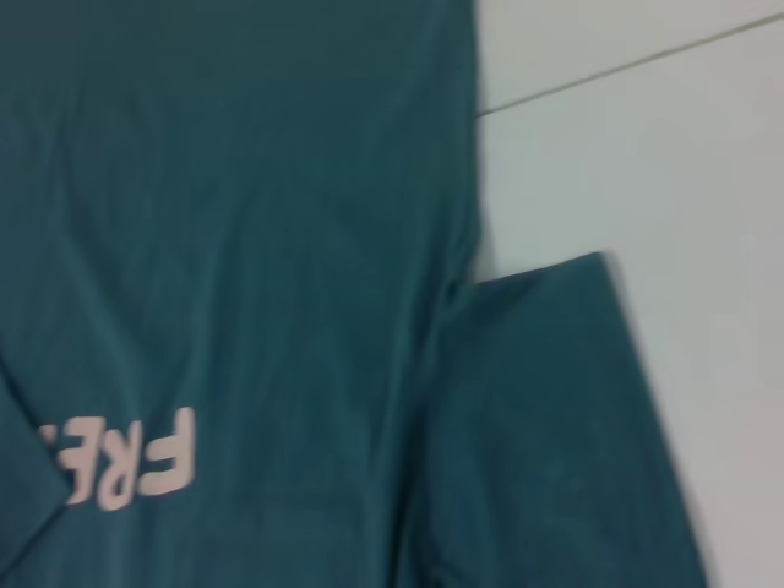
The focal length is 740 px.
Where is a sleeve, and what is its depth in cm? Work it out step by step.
Pixel: (554, 493)
Edges: (426, 479), (656, 419)
Size in the image = √((656 − 426)² + (479 − 419)²) = 238 px
Physical size ≈ 10.9 cm
Distance from the camera = focal length × physical size / size in the image = 740 × 10.9 / 238 = 33.9 cm
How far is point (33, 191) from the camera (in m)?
0.598
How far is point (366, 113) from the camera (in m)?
0.469
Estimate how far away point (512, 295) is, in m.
0.370
